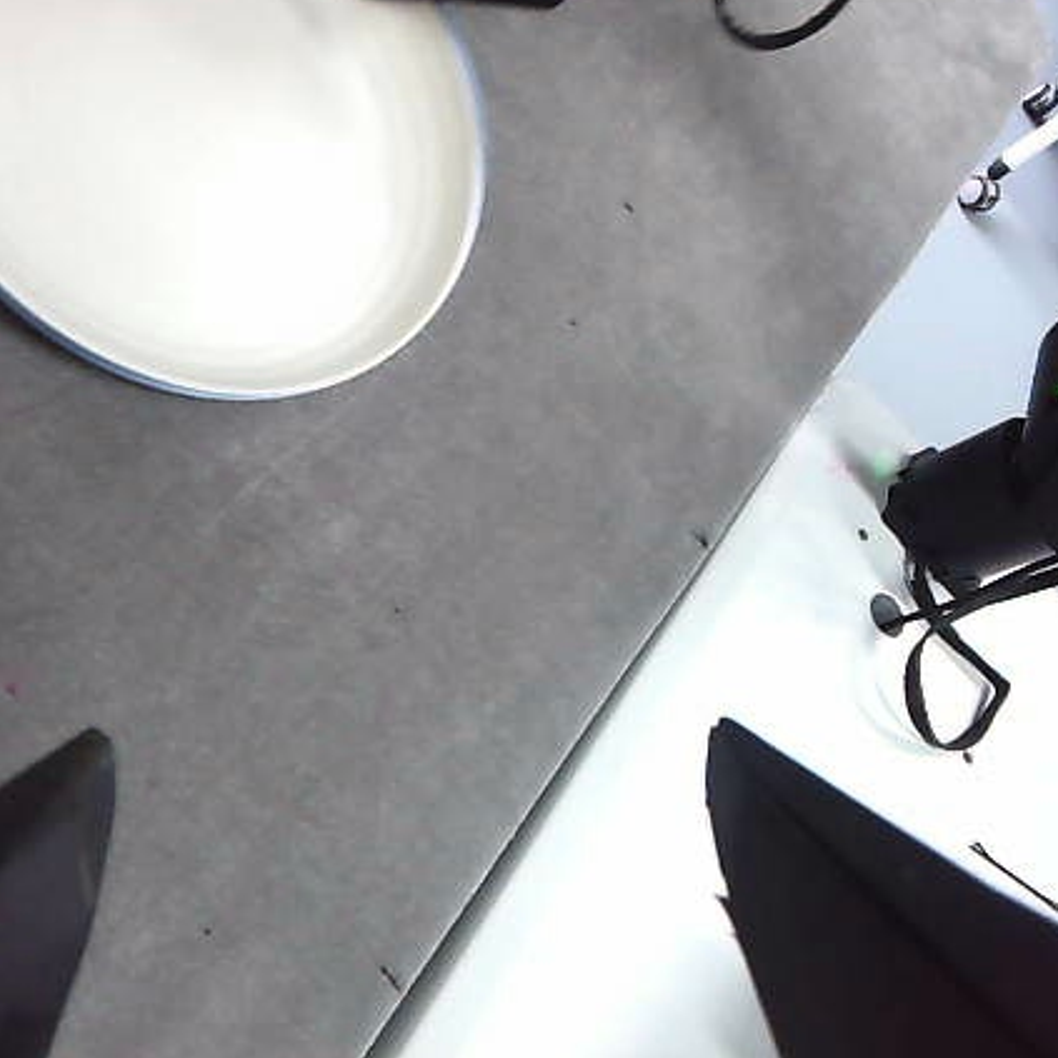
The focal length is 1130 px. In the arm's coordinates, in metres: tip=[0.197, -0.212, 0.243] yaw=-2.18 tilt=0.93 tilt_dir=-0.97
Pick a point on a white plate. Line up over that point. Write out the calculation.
White plate: at (203, 156)
Going straight down, the gripper lands at: (60, 953)
Gap right in the picture ≈ 0.010 m
Gap up in the picture ≈ 0.268 m
Picture right, in the arm's axes = (cos(yaw), sin(yaw)) = (cos(-2.18), sin(-2.18)) = (-0.572, -0.820)
Picture up, in the arm's axes = (-sin(yaw), cos(yaw)) = (0.820, -0.572)
Move = gap right · picture right + gap up · picture up = 0.010 · (-0.572, -0.820) + 0.268 · (0.820, -0.572) = (0.214, -0.161) m
New position = tip + move = (0.197, -0.212) + (0.214, -0.161) = (0.411, -0.373) m
Distance to move = √(0.214² + (-0.161)²) = 0.268 m
Already lined up (within 0.02 m)? 0.268 ≥ 0.02, so no
